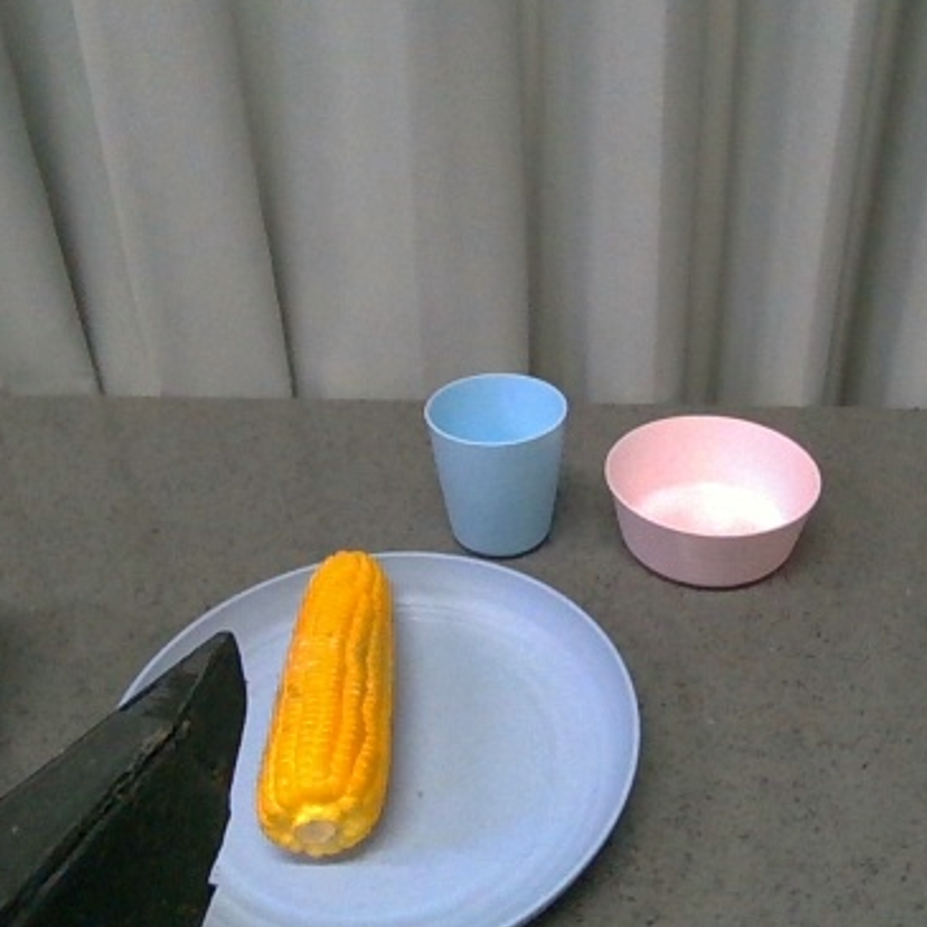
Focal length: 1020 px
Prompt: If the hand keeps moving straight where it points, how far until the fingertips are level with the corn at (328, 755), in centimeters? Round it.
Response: 19 cm.

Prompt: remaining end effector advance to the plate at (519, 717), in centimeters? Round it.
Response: 26 cm.

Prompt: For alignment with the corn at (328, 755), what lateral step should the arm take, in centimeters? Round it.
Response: 10 cm to the left.

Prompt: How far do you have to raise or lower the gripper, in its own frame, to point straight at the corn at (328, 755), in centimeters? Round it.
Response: 23 cm down.

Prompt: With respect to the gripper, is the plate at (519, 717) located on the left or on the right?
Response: Left.

